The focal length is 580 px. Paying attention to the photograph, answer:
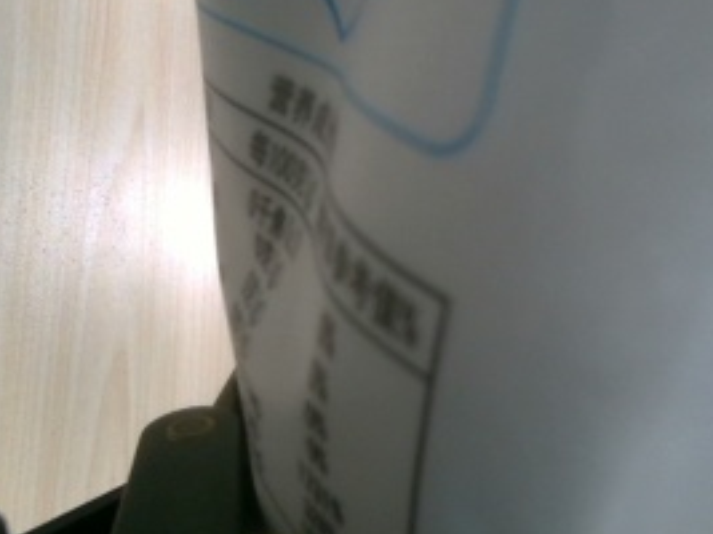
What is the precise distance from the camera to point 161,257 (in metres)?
0.224

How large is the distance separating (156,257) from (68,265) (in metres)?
0.045

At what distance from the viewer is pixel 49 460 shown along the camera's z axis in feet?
0.560

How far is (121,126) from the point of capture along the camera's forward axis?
0.201 m

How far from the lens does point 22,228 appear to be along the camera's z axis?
0.162 meters

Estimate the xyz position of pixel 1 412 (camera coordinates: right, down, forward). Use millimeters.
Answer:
(-91, 38, 155)

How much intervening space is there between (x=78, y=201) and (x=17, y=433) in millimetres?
69

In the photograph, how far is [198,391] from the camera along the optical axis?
25.2 cm

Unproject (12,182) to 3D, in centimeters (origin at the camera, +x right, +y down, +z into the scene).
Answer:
(-8.9, -2.2, 15.9)

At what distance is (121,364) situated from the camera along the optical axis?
0.201m

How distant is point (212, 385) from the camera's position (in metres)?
0.262

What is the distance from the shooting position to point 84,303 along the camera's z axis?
0.606 ft

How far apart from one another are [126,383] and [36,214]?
67 mm

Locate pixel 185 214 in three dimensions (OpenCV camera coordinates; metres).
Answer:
(-0.068, -0.021, 0.240)

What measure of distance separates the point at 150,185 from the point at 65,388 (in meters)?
0.078

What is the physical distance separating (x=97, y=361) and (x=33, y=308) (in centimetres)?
3.2

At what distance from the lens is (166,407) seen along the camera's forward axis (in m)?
0.228
